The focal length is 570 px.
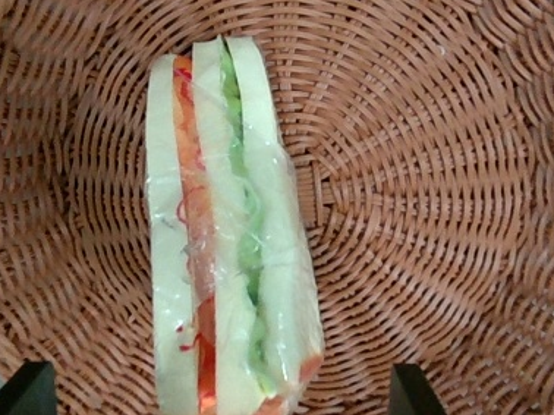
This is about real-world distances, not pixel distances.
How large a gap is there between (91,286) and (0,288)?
1.80 inches

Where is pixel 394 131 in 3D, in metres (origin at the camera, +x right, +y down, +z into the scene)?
(0.051, -0.033, 0.247)

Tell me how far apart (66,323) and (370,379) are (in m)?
0.148

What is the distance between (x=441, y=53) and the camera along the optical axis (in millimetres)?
241

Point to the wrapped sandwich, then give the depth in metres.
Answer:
(226, 241), 0.184 metres

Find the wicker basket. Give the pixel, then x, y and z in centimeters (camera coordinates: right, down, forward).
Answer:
(501, 125), at (9.7, -3.6, 24.6)

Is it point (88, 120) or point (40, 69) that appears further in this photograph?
point (88, 120)

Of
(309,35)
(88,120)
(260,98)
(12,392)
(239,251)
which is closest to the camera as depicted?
(12,392)

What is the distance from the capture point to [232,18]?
24.6 cm

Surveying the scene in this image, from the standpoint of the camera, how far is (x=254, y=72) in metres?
0.222

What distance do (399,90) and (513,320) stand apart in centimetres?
11.4

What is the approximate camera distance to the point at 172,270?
18.3 centimetres

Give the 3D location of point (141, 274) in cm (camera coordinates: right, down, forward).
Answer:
(-6.7, 3.3, 27.9)

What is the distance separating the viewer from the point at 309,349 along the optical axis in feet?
0.593

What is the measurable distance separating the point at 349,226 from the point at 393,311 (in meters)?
0.046

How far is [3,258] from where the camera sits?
0.829 ft

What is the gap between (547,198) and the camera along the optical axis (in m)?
0.248

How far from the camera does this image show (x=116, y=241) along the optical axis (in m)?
0.276

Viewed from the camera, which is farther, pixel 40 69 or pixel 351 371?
pixel 351 371
